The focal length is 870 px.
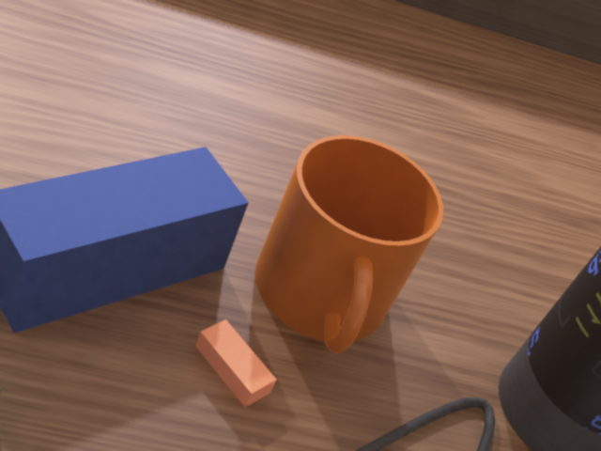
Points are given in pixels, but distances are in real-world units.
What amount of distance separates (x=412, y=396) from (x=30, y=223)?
0.245 meters

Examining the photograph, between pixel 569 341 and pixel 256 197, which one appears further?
pixel 256 197

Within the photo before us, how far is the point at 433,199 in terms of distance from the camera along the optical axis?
52.4cm

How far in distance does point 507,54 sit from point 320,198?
390 millimetres

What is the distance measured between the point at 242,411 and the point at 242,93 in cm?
29.3

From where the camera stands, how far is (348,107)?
0.720 m

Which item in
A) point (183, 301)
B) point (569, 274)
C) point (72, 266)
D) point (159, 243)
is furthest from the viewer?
point (569, 274)

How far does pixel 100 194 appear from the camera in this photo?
480 mm

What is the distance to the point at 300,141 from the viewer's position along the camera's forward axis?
0.668 meters

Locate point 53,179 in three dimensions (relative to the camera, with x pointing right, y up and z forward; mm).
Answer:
(-136, 25, 477)

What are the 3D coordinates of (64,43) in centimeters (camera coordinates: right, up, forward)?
(-18.0, 13.8, 66.3)

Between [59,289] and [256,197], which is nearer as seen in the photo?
[59,289]

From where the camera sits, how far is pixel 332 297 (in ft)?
1.667

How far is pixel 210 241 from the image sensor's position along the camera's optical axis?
0.520 m

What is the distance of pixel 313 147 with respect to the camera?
0.518 meters

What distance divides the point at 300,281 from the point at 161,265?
3.20 inches

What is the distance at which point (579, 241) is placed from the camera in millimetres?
689
